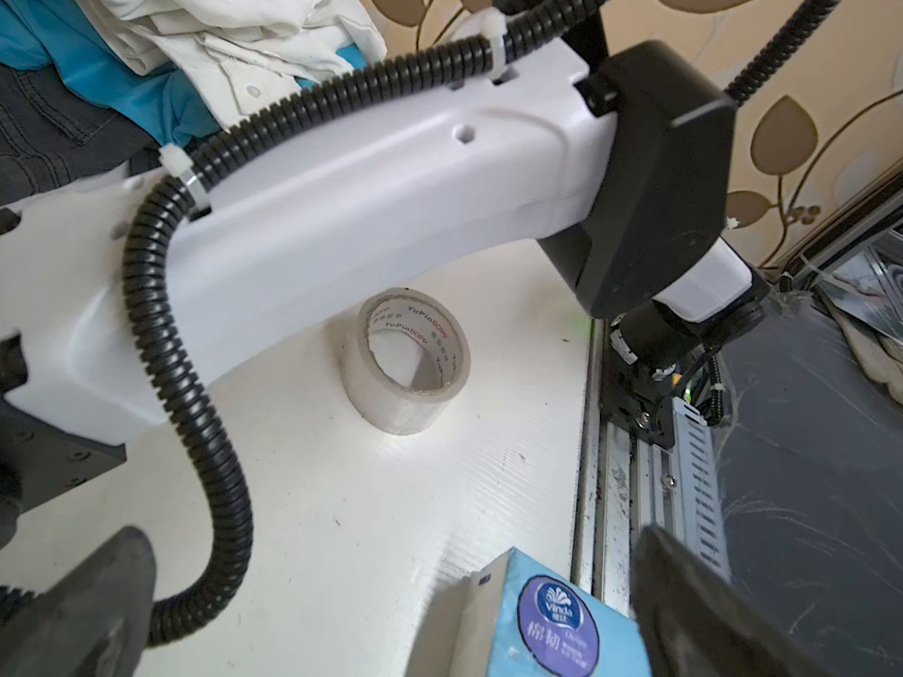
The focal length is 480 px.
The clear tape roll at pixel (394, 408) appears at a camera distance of 34cm.
